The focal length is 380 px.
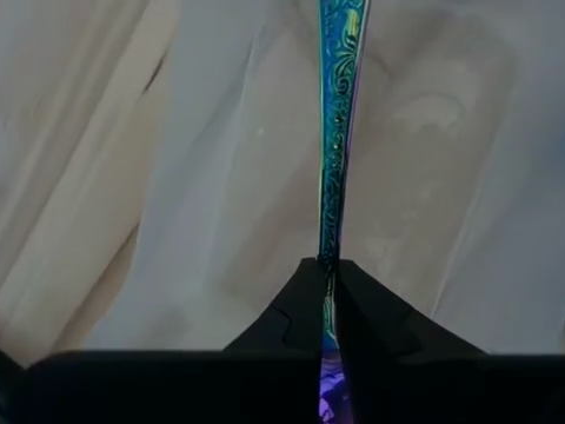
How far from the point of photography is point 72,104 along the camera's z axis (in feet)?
0.70

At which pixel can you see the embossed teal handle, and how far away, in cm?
(331, 240), 9.9 cm

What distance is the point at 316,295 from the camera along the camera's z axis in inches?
3.16

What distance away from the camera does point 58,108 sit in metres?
0.21

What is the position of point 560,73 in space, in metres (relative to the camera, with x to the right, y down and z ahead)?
(0.120, -0.060, 0.158)

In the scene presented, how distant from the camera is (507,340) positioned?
0.17 m

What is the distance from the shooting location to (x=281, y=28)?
0.599 feet

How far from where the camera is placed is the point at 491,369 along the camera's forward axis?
3.5 cm

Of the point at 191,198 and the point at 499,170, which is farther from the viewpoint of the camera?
the point at 191,198

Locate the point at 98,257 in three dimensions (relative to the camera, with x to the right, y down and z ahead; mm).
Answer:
(-105, 26, 221)

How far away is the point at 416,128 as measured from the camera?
0.17m

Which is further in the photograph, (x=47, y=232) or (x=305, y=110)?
(x=47, y=232)

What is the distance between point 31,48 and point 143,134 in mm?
81

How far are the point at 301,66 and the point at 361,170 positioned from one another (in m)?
0.06

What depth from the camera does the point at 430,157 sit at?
0.17m

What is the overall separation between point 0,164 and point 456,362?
0.27 m

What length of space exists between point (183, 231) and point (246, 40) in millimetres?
103

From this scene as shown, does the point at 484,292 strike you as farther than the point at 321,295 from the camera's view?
Yes
